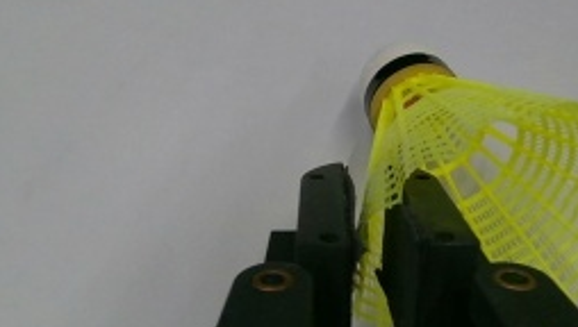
Question: Estimate how far from the lens the spot at [178, 110] is. (in centimetres) Reply in plain English.
Answer: The camera is 16.8 centimetres from the spot at [178, 110].

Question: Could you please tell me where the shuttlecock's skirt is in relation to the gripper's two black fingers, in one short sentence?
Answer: Part of the skirt is between the two black fingers, and more of it extends behind the right one.

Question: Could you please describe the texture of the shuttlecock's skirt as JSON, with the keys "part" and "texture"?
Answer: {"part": "skirt", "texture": "open mesh with ribs"}

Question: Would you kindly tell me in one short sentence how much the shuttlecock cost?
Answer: I'm sorry, but the photo can't show what the shuttlecock cost.

Question: Which one's nearer, the spot at [504, 300] or the spot at [153, 182]? Reply in plain English.
Answer: I'd say the spot at [504, 300].

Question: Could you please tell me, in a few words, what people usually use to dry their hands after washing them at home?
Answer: A hand towel.

Question: What distance separates the shuttlecock at [522, 180] from the camera? (in centimetres) Reply in plain English.
Answer: Looks like 10.5 centimetres.

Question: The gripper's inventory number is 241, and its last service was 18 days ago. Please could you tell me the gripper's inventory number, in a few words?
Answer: It is 241.

